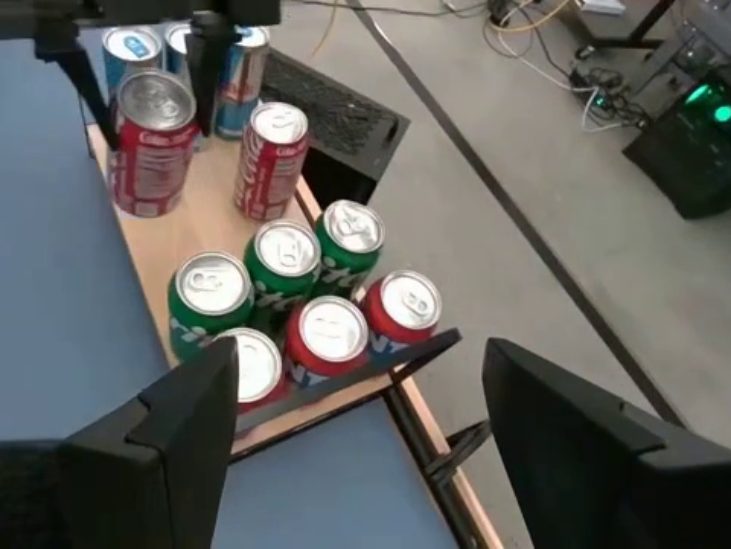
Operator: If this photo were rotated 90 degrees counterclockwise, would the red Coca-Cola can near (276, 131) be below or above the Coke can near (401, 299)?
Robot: below
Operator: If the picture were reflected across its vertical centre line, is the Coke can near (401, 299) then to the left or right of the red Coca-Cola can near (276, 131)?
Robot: left
